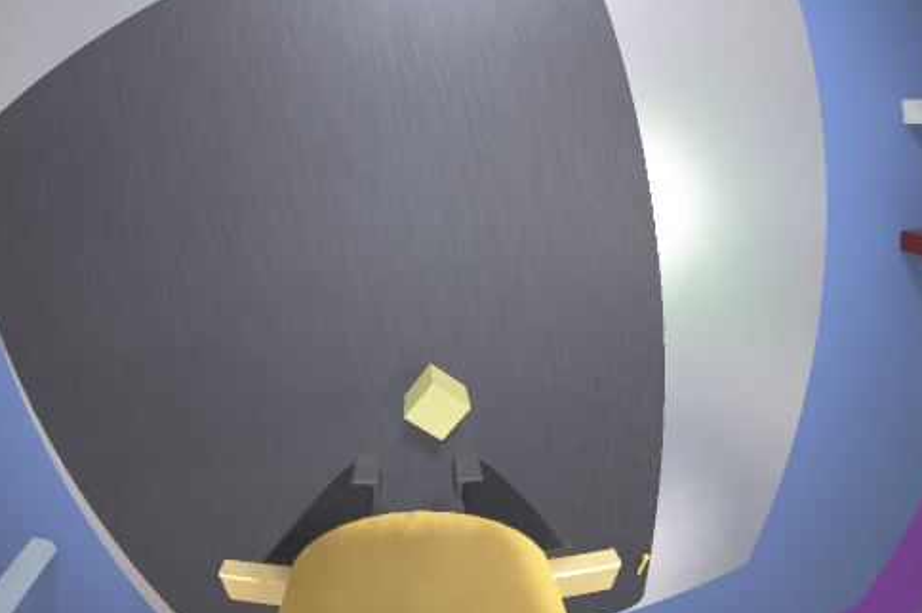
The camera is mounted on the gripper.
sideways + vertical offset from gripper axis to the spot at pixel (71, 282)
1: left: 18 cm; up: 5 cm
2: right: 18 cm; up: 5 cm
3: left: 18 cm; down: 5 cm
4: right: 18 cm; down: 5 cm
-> 1
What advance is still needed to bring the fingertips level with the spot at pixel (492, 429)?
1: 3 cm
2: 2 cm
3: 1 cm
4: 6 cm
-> 4
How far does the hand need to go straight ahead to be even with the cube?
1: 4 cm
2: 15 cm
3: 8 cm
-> 1
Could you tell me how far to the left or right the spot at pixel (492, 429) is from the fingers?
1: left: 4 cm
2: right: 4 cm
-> 2
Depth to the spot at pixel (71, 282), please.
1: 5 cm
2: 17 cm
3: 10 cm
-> 2
